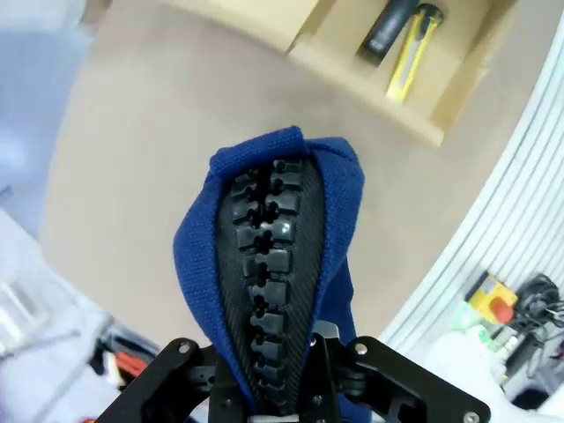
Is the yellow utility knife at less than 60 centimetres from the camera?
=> Yes
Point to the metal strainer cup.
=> No metal strainer cup in this image
